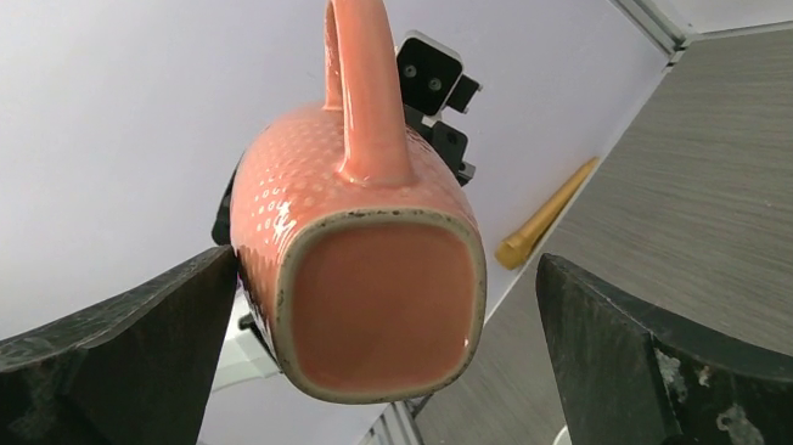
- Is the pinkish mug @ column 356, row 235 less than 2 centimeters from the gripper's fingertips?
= no
